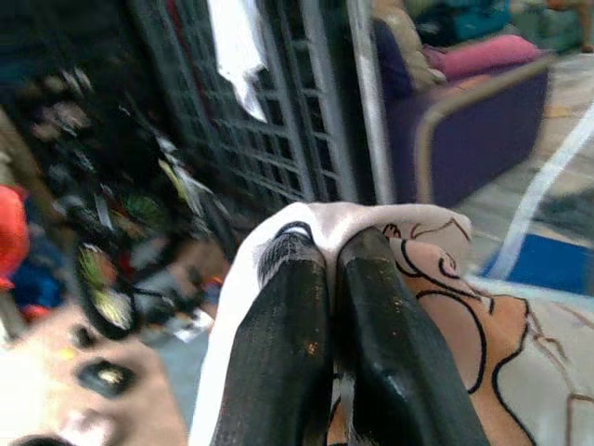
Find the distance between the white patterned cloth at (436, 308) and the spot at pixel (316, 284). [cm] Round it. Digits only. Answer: 4
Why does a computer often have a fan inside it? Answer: The fan moves air over hot parts such as the processor to keep them from overheating.
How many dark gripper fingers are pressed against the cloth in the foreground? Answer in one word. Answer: Two
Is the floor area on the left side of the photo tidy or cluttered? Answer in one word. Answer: Cluttered
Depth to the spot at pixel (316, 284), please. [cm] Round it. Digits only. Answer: 7
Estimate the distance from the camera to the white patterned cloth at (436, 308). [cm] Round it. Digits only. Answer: 9
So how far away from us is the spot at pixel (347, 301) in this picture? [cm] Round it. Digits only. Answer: 7
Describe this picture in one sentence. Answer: A dark two-fingered gripper holds up a pale cloth with a dark line pattern in a cluttered room, with a purple-blue sofa, a dark metal grille and a jumble of blurry items behind it.
